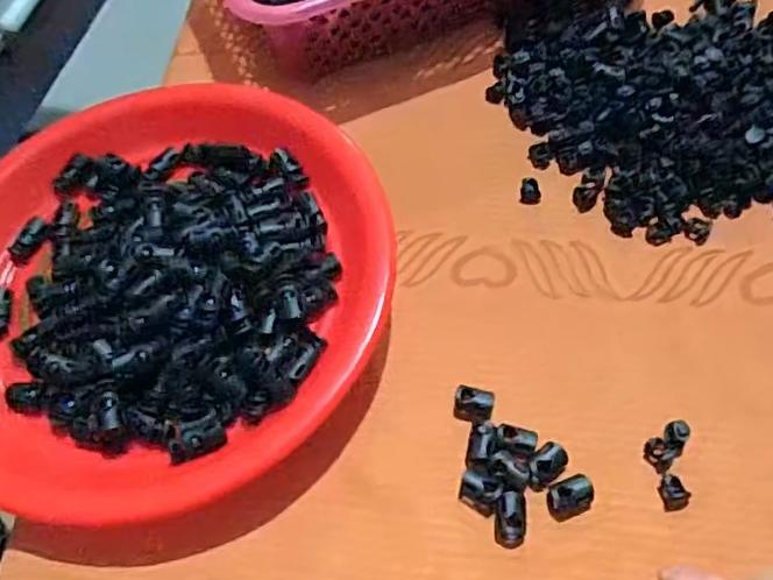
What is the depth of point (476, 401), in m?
0.353
